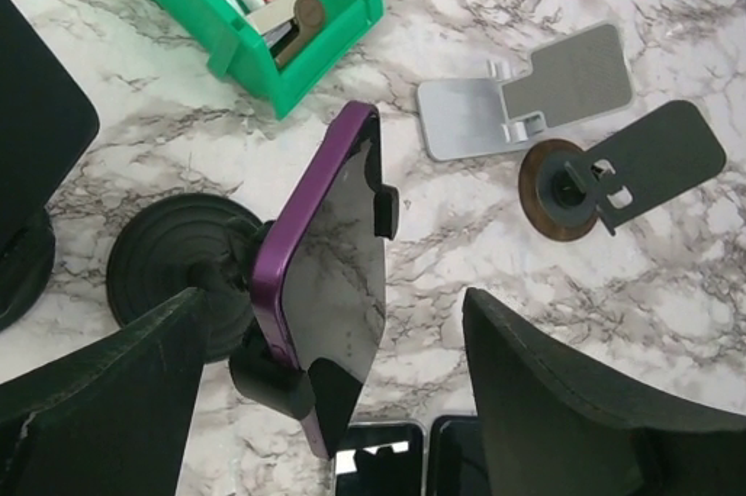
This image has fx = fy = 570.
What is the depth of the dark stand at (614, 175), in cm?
42.3
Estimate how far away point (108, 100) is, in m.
0.370
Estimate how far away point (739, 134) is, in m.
0.636
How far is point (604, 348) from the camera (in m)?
0.519
